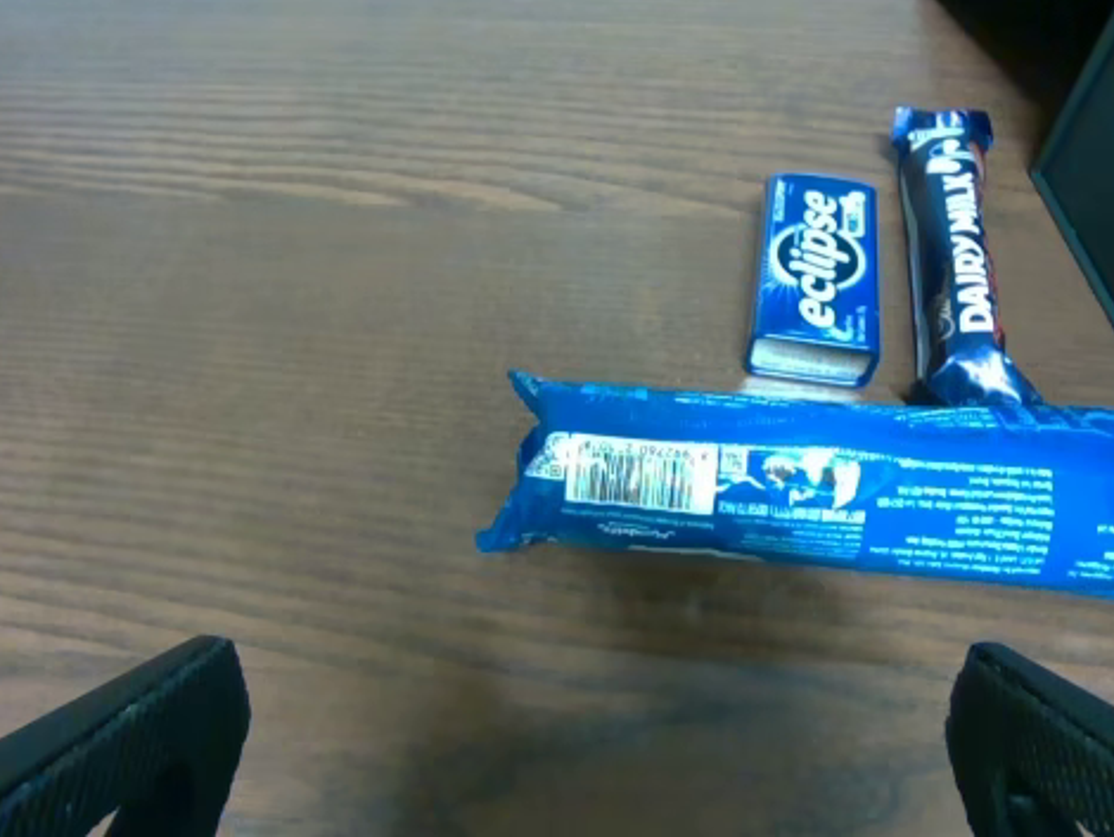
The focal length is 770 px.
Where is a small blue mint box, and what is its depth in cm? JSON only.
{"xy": [814, 337], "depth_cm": 23.4}
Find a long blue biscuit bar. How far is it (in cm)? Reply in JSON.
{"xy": [994, 494], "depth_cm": 18.4}
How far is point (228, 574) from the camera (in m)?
0.216
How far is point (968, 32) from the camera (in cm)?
36.9
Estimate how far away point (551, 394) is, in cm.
20.0
